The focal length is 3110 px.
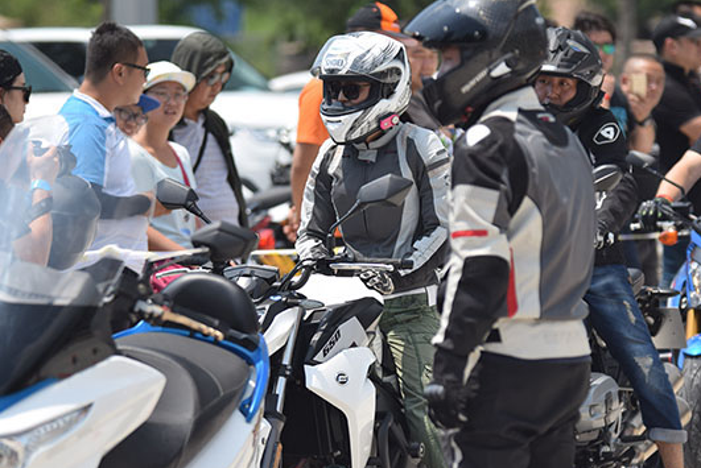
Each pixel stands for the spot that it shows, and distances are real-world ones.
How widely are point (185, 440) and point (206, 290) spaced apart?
41.2 inches

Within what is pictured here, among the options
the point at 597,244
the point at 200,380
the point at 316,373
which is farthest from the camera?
the point at 597,244

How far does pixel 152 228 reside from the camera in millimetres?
14259

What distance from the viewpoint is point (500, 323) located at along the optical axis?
8894 millimetres

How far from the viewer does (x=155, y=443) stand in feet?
27.6

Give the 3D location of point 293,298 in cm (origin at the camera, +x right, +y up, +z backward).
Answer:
(-20, -22, -1069)

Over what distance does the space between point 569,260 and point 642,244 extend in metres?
13.0

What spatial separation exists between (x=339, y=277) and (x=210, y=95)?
5.14m

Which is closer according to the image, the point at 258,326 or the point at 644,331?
the point at 258,326

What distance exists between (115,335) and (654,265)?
13.6 metres

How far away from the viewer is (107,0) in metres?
39.1

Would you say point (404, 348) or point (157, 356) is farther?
point (404, 348)

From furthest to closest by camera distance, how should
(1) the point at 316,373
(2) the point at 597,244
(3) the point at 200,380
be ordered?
(2) the point at 597,244 > (1) the point at 316,373 > (3) the point at 200,380

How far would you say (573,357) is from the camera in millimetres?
9067

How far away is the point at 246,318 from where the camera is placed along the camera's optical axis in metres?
9.54

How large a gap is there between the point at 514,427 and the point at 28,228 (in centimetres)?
156

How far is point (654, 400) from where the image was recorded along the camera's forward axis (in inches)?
509

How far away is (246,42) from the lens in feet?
250

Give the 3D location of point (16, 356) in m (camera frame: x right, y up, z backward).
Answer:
(-0.82, -0.30, -7.65)

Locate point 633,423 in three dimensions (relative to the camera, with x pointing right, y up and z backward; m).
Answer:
(1.19, -0.80, -13.09)

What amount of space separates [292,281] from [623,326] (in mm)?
2516

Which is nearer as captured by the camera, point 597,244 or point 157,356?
point 157,356

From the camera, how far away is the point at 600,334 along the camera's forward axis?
13.1 meters
